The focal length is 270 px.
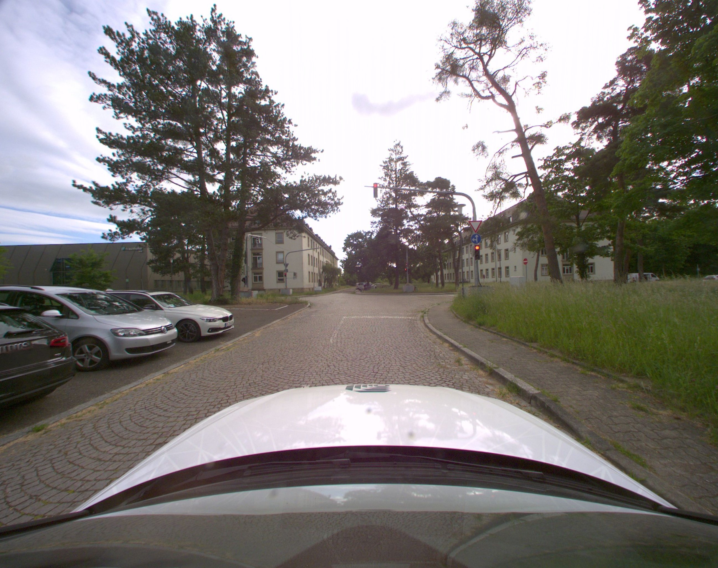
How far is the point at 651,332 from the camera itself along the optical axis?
3807mm

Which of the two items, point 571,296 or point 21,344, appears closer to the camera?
point 21,344

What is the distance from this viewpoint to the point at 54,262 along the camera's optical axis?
161 feet

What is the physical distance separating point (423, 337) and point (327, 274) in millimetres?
60998

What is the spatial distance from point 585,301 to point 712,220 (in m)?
16.1

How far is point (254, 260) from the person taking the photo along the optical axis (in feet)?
166

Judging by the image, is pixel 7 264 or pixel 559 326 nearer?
pixel 559 326

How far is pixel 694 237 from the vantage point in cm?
1468

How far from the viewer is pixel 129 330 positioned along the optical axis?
17.6ft

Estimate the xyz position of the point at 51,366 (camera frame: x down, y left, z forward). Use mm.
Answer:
(1056, 3984, 3419)

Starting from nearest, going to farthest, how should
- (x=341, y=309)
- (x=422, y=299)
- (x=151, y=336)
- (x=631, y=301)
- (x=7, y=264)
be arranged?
(x=631, y=301) < (x=151, y=336) < (x=341, y=309) < (x=422, y=299) < (x=7, y=264)

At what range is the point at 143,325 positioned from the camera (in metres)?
5.68

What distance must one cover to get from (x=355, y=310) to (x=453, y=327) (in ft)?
25.3

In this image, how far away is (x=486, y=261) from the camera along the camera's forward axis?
63.8m

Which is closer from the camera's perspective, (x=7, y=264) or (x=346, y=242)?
(x=7, y=264)

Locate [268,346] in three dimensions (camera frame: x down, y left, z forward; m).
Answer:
(1.64, 2.51, 7.02)

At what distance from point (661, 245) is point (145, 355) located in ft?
312

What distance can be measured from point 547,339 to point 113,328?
8.64m

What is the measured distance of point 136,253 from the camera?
48.8m

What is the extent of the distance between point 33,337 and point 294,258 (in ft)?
153

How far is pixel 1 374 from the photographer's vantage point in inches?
120

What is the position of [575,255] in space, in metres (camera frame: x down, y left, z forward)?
(-2.32, -18.62, 23.67)

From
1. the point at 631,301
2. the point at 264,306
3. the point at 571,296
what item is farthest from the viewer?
the point at 264,306
